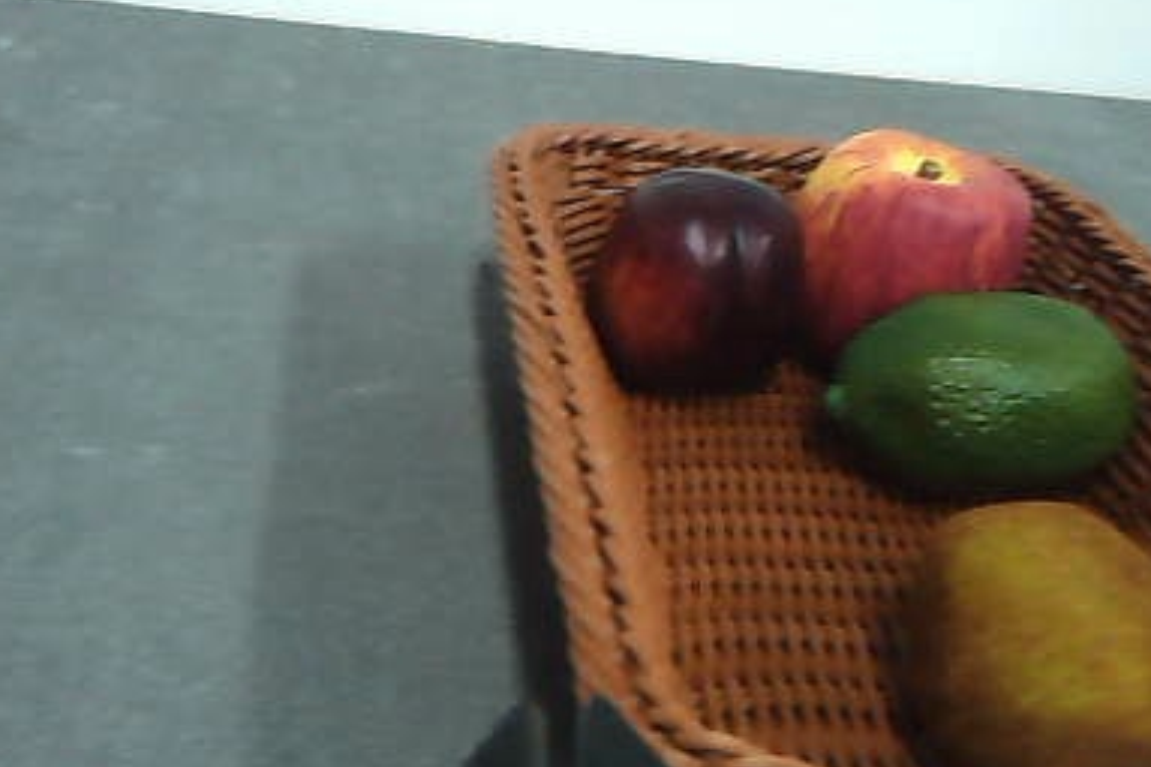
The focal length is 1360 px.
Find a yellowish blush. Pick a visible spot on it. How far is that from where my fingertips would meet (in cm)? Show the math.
Where the fingertips would meet: pixel (574, 741), depth ≈ 12.3 cm
Yellowish blush: pixel (864, 163), depth ≈ 39.9 cm
Forward = object depth − fingertip depth = 39.9 − 12.3 = 27.6 cm
Right of the fingertips ≈ 8.7 cm
Down from the fingertips ≈ -10.3 cm
Total distance = √(forward² + right² + down²) = √(27.6² + 8.7² + (-10.3)²) = 30.7 cm
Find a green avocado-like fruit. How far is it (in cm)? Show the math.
Position in the image: (984, 389)
Edge pixels: (824, 397), (1134, 397)
Size in the image = 1134 − 824 = 310 px
Real size ≈ 7.9 cm
Distance = focal length × real size ÷ size in the image = 1360 × 7.9 ÷ 310 = 34.7 cm
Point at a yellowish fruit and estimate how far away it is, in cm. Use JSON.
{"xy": [1059, 642], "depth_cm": 26.2}
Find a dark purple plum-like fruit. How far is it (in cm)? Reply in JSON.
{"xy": [692, 281], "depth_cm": 37.4}
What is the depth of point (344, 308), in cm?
44.2
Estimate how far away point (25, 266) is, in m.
0.44
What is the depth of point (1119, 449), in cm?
37.1
